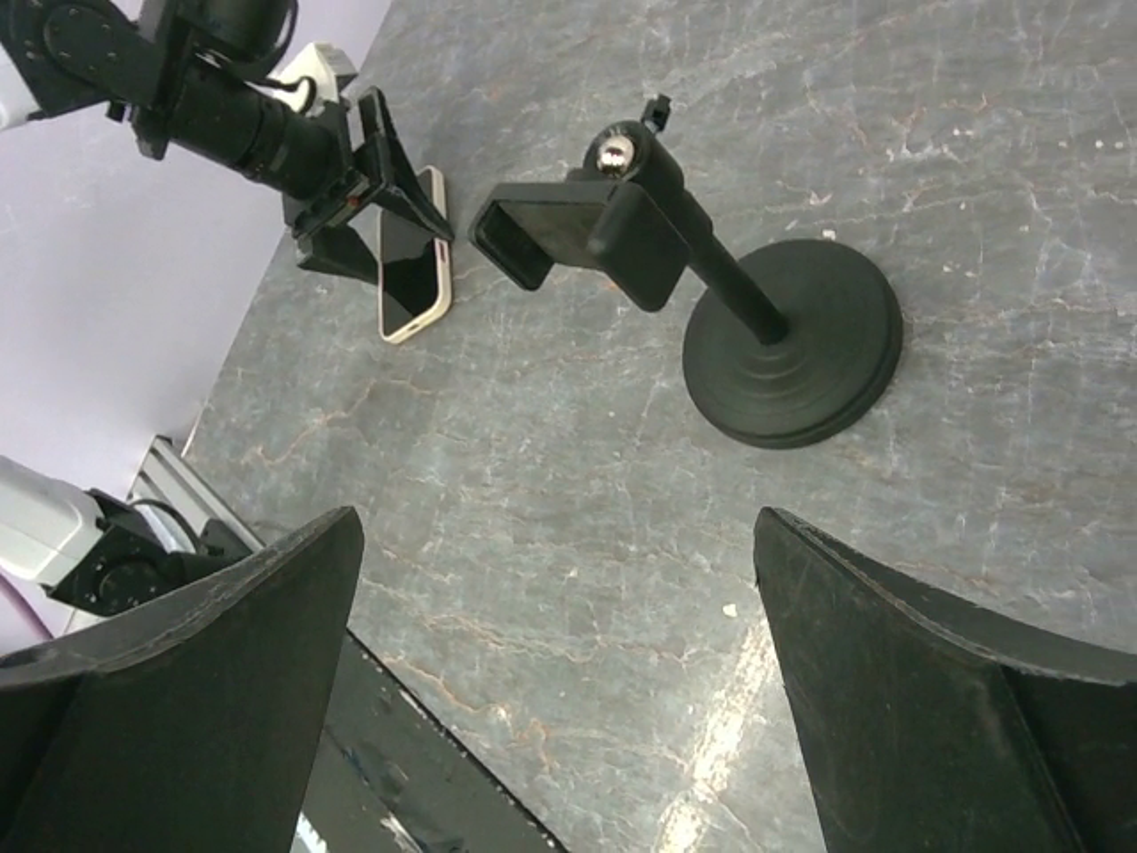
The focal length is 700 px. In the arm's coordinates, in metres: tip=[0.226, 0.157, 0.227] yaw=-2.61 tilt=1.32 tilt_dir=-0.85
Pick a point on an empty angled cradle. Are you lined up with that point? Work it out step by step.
Empty angled cradle: pixel (571, 224)
Where the gripper would land, going straight down: (842, 622)
Error right in the image ≈ -0.016 m
Error up in the image ≈ 0.106 m
Image right, in the arm's axes = (cos(yaw), sin(yaw)) = (cos(-2.61), sin(-2.61)) = (-0.862, -0.507)
Image up, in the arm's axes = (-sin(yaw), cos(yaw)) = (0.507, -0.862)
Move = error right × image right + error up × image up = -0.016 × (-0.862, -0.507) + 0.106 × (0.507, -0.862) = (0.068, -0.083) m
Target = tip + move = (0.226, 0.157) + (0.068, -0.083) = (0.294, 0.074) m
Distance to move = √(0.068² + (-0.083)²) = 0.107 m
Lined up (within 0.02 m)? 0.107 ≥ 0.02, so no
